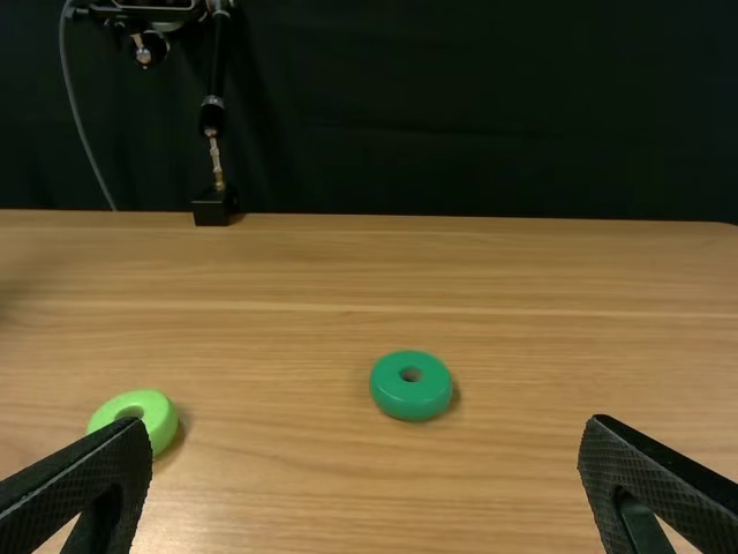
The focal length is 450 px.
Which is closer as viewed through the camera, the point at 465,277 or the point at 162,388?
the point at 162,388

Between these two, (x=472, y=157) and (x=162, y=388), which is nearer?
(x=162, y=388)

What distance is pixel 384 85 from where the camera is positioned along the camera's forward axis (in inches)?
25.44

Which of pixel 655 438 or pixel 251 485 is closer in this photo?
pixel 251 485

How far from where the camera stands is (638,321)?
40.6cm

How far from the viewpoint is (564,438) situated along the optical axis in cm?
29.2

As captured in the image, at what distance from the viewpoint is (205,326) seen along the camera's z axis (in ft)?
1.316

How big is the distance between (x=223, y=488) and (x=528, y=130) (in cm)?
61.7

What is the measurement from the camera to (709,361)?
35.8 centimetres

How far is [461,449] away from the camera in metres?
0.285

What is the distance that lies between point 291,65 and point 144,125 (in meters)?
0.244

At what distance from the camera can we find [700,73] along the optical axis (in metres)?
0.602

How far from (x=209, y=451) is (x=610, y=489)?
0.843 ft

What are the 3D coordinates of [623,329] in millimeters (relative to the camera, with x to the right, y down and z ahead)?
(233, 45, 395)

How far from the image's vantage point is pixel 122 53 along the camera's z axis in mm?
632

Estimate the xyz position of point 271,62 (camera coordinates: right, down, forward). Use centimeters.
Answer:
(-13.1, -31.3, 64.5)

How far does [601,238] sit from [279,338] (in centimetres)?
42.4
